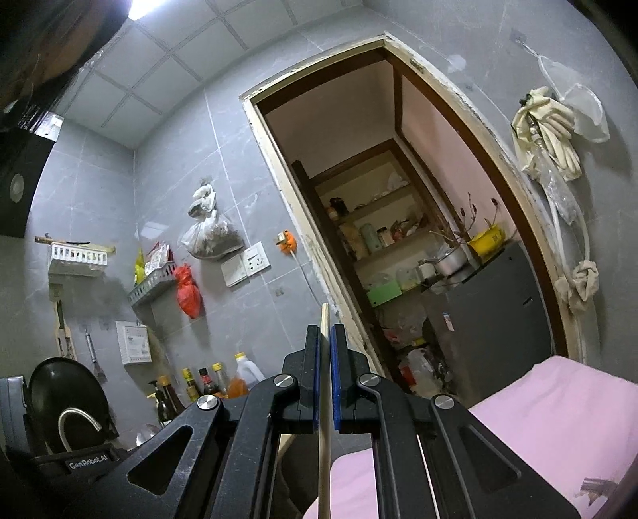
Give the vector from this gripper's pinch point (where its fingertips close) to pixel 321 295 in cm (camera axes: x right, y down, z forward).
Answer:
(0.2, 3.7, 57.9)

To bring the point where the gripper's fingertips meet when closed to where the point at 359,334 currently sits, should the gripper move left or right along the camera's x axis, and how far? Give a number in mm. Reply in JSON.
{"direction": "right", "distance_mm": 109}

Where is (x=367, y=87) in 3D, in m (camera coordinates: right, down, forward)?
(0.341, -1.333, 1.413)

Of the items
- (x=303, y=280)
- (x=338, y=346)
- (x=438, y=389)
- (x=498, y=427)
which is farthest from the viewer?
(x=438, y=389)

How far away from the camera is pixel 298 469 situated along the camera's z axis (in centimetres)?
65.0

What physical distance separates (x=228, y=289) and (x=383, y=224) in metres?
1.568

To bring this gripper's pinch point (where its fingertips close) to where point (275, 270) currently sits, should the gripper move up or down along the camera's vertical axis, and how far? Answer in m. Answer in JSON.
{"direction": "up", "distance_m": 0.034}

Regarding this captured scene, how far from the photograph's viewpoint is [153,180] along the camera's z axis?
0.959 m

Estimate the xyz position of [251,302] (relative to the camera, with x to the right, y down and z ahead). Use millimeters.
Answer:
(-221, 104, 757)

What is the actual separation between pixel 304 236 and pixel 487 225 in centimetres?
112.5

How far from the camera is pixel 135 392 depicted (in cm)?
61.7

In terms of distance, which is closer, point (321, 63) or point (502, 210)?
point (321, 63)

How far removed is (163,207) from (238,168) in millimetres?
424

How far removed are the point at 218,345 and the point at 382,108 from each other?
2.045 meters

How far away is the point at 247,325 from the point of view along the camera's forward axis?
0.755 m

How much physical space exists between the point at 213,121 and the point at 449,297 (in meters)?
1.294

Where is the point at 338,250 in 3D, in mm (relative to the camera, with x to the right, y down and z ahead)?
(114, -123, 1606)

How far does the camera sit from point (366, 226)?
2.022 metres

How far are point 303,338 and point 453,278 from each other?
0.918 m

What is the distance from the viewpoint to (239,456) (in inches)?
1.84

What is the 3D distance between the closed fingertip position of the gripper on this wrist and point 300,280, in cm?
60.0

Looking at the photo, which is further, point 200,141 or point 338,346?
point 200,141

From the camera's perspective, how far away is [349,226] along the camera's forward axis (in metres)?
2.049

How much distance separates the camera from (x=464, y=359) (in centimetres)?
97.2

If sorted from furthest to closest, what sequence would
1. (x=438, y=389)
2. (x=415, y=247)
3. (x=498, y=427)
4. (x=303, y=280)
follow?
(x=415, y=247), (x=438, y=389), (x=303, y=280), (x=498, y=427)

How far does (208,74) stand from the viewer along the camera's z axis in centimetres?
90.2
